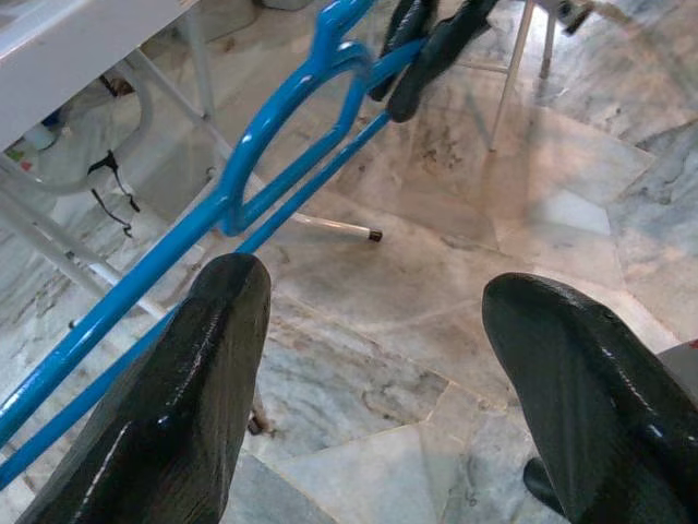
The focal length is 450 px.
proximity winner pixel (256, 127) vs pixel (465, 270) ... Pixel (256, 127)
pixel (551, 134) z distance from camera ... 1167 mm
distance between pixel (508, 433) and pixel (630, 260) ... 453 mm
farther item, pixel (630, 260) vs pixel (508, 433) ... Pixel (630, 260)
